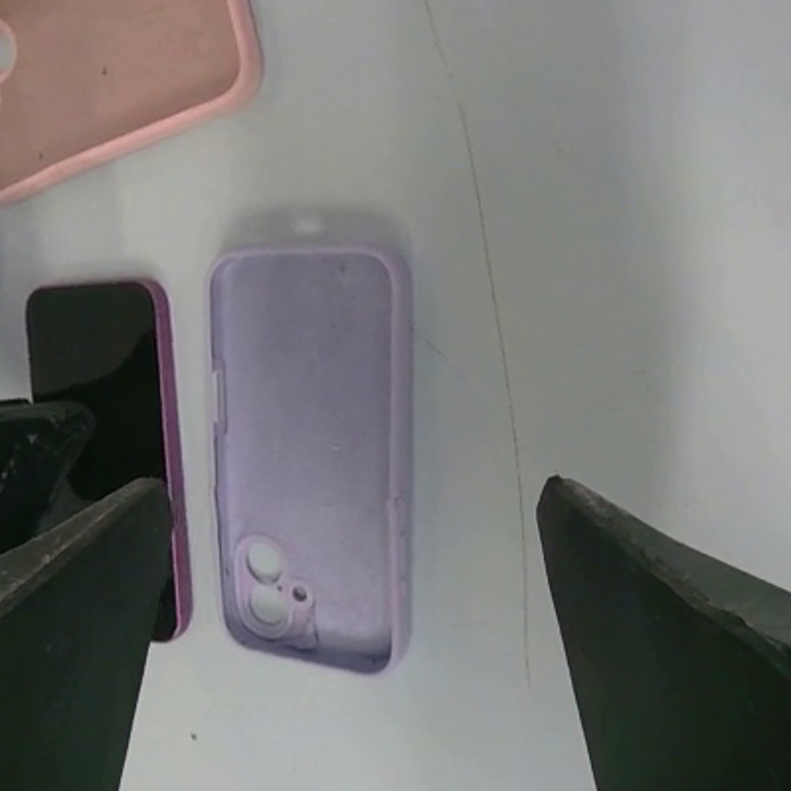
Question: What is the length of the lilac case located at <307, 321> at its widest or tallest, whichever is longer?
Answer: approximately 6.0 in

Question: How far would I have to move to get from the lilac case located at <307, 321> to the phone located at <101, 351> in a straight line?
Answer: approximately 3.7 in

